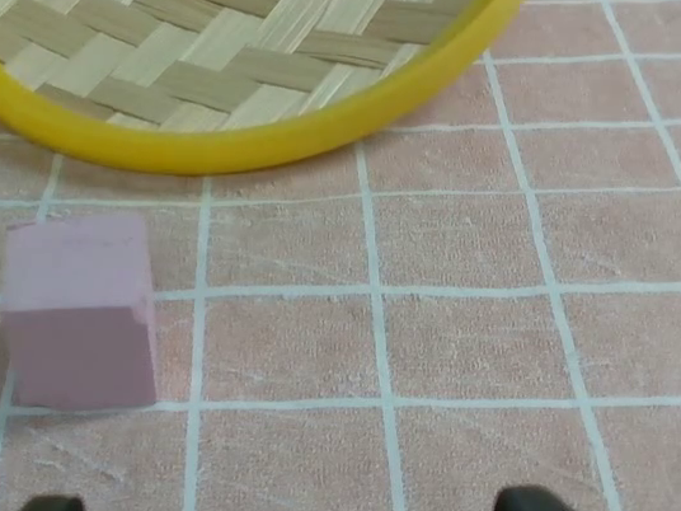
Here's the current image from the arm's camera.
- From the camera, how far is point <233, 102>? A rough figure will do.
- 36cm
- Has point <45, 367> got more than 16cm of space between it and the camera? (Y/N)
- Y
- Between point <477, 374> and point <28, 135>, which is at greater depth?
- point <28, 135>
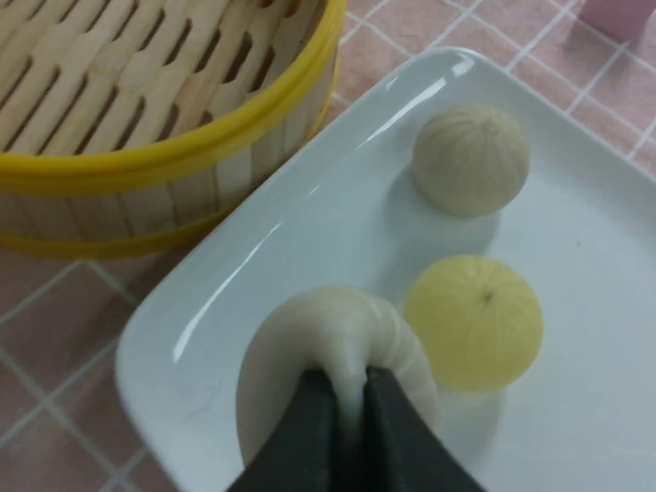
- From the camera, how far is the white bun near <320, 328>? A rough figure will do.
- 11cm
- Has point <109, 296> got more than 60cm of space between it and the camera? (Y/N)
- N
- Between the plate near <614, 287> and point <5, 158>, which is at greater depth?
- the plate near <614, 287>
